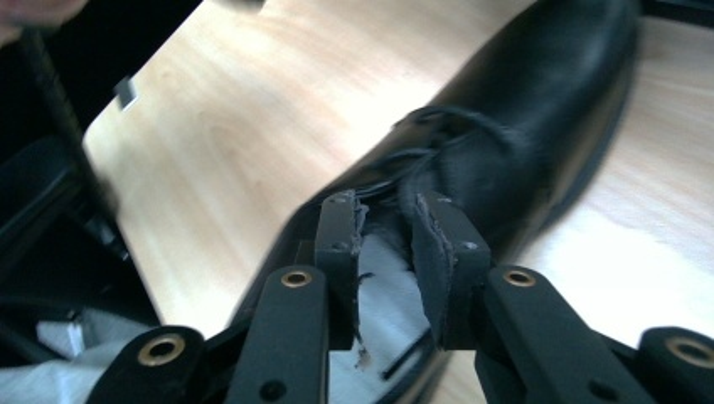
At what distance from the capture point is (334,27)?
1.053 ft

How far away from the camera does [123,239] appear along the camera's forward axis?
336 mm

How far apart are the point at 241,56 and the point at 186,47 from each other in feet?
0.307

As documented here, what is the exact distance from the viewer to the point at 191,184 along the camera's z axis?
12.67 inches

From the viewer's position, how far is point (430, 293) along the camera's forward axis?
3.36 inches

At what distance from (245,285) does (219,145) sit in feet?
0.438

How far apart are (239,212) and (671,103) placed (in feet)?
0.927

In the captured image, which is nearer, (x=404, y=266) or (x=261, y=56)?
(x=404, y=266)

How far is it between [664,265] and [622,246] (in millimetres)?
18

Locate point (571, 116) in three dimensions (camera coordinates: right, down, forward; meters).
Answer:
(0.093, -0.037, 0.157)

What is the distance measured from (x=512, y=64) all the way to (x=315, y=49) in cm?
19.9

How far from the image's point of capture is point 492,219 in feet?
0.394

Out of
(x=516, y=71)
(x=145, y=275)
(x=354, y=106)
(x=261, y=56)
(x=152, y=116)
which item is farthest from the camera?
(x=152, y=116)

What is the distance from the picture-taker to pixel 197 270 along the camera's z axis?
28.3cm

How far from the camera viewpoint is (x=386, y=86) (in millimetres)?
274

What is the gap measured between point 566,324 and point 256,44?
0.368m

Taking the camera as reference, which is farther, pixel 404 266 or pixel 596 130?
pixel 596 130

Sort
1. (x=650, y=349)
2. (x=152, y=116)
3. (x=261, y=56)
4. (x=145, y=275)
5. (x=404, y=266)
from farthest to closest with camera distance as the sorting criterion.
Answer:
(x=152, y=116)
(x=261, y=56)
(x=145, y=275)
(x=404, y=266)
(x=650, y=349)

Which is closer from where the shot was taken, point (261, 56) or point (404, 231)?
point (404, 231)

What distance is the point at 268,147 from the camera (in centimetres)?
30.0

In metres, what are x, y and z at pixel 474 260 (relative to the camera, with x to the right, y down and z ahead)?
(0.024, 0.012, 0.073)

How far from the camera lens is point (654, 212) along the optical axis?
0.180 meters

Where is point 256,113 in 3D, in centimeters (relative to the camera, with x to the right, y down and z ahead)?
(-8.7, -7.7, 32.0)
